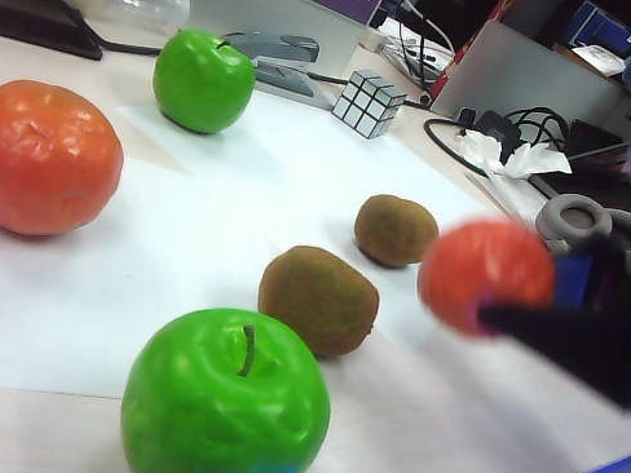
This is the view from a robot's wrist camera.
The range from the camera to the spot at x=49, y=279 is 299 mm.
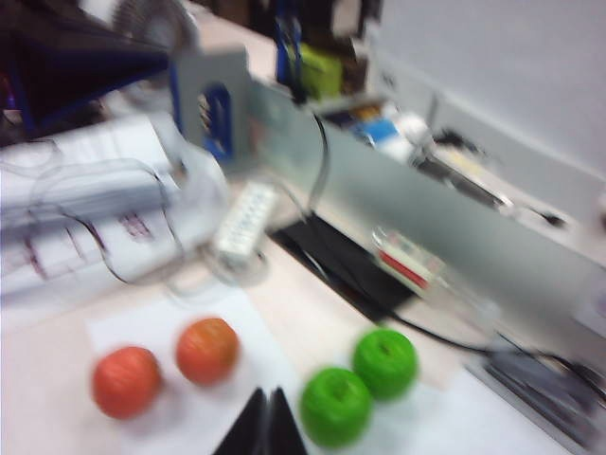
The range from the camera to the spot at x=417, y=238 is 703 mm.
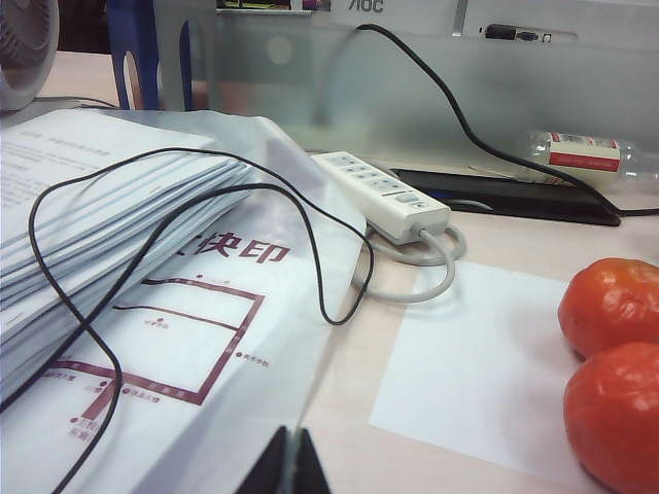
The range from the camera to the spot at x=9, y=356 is 247 mm.
